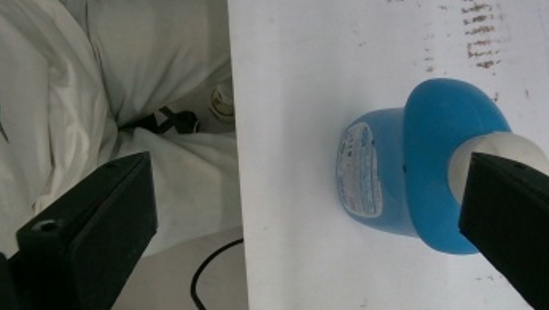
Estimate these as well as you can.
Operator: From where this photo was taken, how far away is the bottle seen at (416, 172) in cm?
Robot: 15.2 centimeters
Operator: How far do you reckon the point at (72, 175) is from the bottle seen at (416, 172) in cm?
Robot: 37.6 centimeters
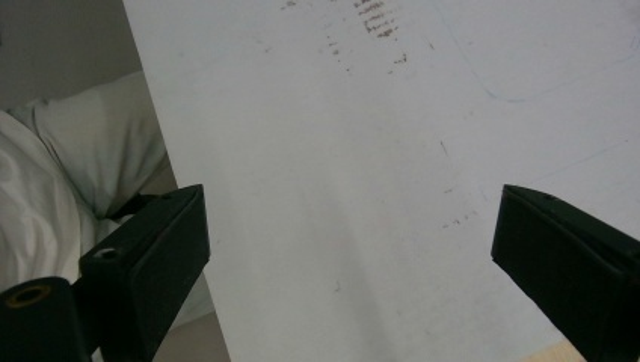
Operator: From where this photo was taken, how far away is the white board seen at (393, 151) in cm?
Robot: 30.0 centimeters
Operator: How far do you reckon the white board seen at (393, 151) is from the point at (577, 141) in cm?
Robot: 17.1 centimeters
